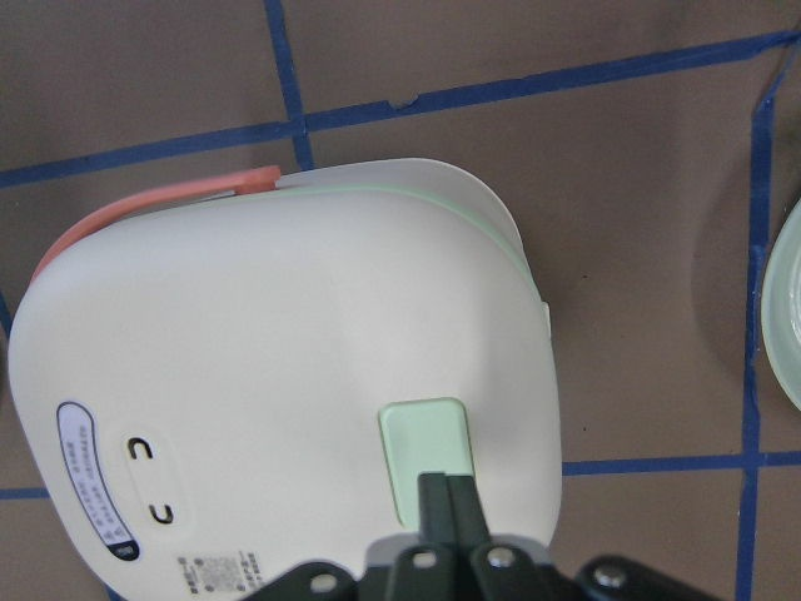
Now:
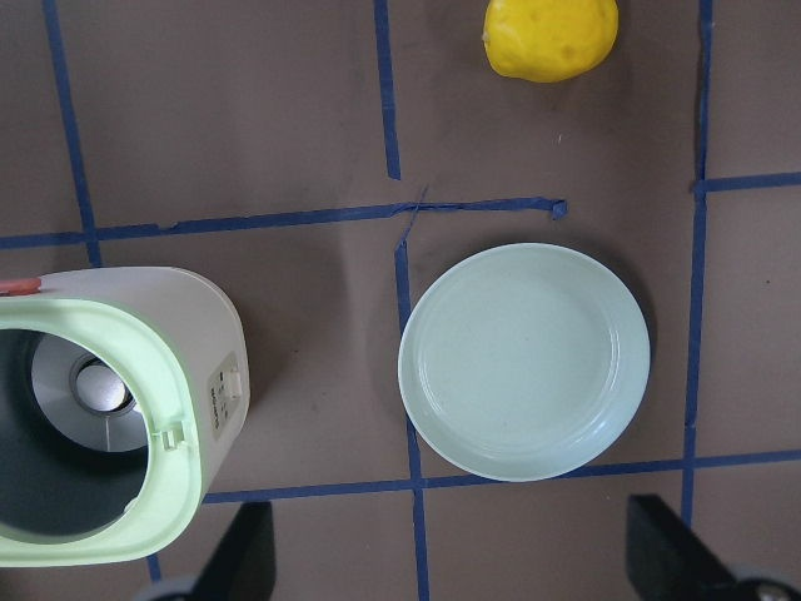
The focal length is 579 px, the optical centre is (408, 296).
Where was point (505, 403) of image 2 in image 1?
out of view
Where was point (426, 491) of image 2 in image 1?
[763, 470]
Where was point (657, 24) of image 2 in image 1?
out of view
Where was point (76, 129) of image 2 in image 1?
out of view
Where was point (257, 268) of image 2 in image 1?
[533, 157]
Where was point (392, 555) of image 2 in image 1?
[703, 552]
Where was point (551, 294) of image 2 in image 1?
out of view
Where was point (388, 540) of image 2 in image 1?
[700, 533]
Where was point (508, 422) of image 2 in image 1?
out of view
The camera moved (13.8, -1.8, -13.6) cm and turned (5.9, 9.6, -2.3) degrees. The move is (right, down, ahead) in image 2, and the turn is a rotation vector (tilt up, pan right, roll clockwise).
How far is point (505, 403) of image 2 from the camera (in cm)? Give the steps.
Match in image 1: out of view, so can't triangulate
Depth by eye: about 48.6 cm
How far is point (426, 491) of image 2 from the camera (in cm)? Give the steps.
Match in image 1: (763, 470)
Lens distortion: small
With the camera's turn undone = (763, 470) rotated by (-5.9, -9.6, 2.3) degrees = (643, 532)
Shift in x = 643 - 426 = 217 px
Pixels from centre = 643 - 408 = 235 px
Depth = (focal length * move right - pixels from centre * move ahead) / shift = (579 * 13.8 - 235 * (-13.6)) / 217 = (7990.2 - (-3196)) / 217 = 11186.2 / 217 = 51.5 cm
